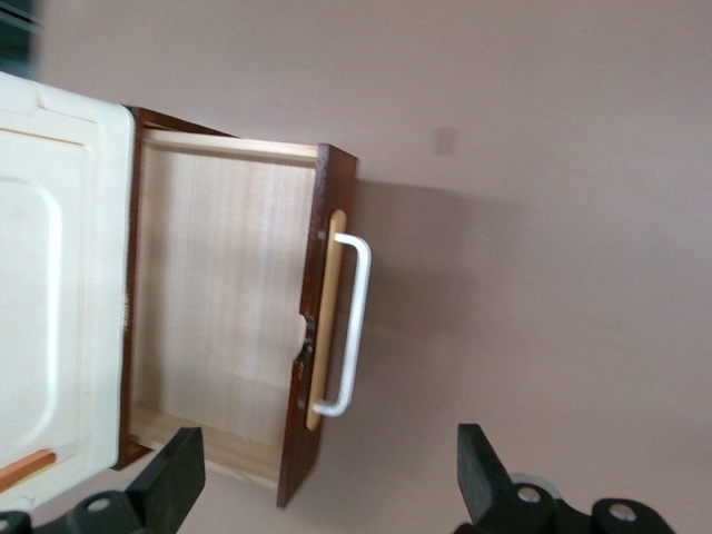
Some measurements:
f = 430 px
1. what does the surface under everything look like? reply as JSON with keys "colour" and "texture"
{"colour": "pinkish beige", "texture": "smooth and plain"}
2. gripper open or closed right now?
The gripper is open.
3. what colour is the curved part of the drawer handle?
It's white.
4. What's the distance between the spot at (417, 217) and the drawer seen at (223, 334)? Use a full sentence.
As the crow flies, the spot at (417, 217) to the drawer seen at (223, 334) is 25.0 cm.
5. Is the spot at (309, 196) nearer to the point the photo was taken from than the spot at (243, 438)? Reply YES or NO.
YES
